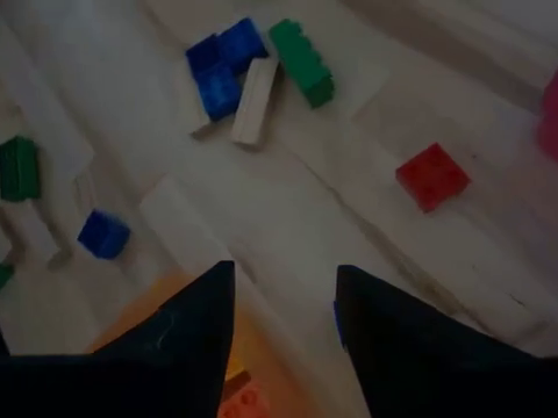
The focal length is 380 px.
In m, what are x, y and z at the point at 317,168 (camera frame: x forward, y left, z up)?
(0.292, -0.029, 0.030)

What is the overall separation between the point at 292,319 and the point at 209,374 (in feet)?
0.692

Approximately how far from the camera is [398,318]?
0.073 m

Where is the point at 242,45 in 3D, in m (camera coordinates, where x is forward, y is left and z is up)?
(0.311, 0.031, 0.135)

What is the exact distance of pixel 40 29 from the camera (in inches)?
17.13

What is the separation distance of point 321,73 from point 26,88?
36.2cm

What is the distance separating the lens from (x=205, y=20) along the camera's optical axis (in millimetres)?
355

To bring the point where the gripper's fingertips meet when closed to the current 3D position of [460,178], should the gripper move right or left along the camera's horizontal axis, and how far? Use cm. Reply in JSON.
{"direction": "right", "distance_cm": 10.9}

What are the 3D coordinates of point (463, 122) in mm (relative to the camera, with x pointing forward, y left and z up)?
(266, -125, 59)

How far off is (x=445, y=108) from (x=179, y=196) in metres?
0.218

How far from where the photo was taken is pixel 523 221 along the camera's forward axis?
24.3 centimetres

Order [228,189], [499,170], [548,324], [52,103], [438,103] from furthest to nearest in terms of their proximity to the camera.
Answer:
[52,103] → [228,189] → [438,103] → [499,170] → [548,324]

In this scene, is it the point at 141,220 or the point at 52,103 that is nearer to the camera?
the point at 141,220

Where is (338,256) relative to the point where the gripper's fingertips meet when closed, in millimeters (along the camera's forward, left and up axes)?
(165, -39, -15)

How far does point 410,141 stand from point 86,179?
29.9 centimetres

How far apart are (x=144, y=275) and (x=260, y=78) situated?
0.193 meters

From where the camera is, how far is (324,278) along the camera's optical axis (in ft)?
0.899

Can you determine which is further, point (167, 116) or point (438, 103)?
point (167, 116)

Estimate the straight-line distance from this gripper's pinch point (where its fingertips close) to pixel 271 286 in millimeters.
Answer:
180

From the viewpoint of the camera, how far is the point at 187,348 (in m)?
0.059

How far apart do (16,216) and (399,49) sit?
1.299 ft

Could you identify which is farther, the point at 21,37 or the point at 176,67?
the point at 21,37

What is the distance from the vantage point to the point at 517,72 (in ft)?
0.857

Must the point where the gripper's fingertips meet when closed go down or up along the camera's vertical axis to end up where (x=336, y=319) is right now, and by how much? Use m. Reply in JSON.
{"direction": "down", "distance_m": 0.058}

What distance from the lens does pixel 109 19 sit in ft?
1.311

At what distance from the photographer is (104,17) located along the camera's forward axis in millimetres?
403

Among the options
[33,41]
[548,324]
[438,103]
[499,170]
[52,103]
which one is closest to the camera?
[548,324]
